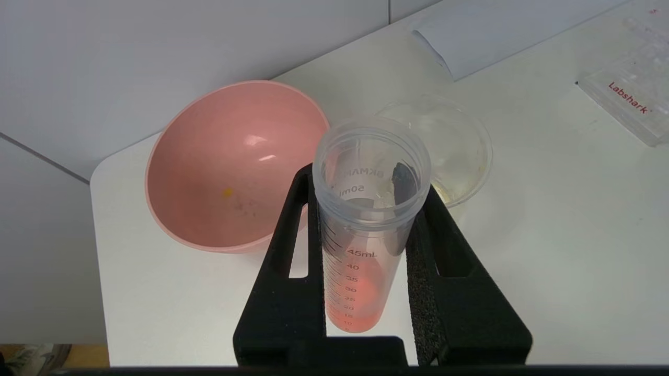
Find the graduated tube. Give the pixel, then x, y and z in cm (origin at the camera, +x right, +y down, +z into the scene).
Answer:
(360, 272), at (1.0, 2.9, 11.4)

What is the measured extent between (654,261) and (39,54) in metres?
0.501

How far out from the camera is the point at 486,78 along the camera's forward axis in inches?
13.56

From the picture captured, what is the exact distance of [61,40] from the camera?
0.868 ft

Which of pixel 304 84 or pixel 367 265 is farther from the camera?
pixel 304 84

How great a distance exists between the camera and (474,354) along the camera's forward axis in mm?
64

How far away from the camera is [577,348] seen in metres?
0.235

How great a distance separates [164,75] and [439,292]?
0.342 metres

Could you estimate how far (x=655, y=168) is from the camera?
0.915ft

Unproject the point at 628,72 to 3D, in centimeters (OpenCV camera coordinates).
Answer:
(27.2, -10.3, 30.6)

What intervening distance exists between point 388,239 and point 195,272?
0.837ft

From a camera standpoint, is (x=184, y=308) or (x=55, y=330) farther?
(x=55, y=330)

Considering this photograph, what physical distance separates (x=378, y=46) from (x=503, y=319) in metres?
0.372

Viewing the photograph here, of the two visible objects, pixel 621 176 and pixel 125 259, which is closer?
pixel 621 176

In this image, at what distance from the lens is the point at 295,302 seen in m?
0.073

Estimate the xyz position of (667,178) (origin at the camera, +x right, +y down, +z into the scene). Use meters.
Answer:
(0.276, -0.006, 0.274)

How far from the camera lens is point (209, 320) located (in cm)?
28.5

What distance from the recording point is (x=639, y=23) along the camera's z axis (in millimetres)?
342
